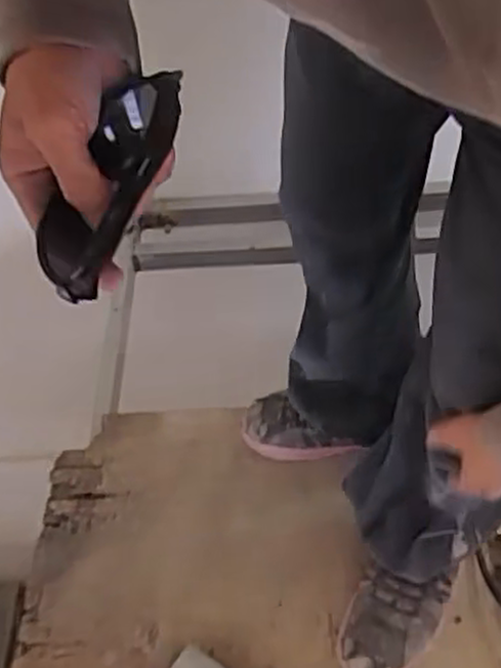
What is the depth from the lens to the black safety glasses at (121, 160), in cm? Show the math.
Edges: (177, 70), (61, 298)
Actual size across the view ≈ 13.4 cm
Size in the image = sqrt((177 - 61)^2 + (298 - 70)^2) = 256 px
Focal length ≈ 790 px
Distance = focal length * actual size / size in the image = 790 * 13.4 / 256 = 41.4 cm
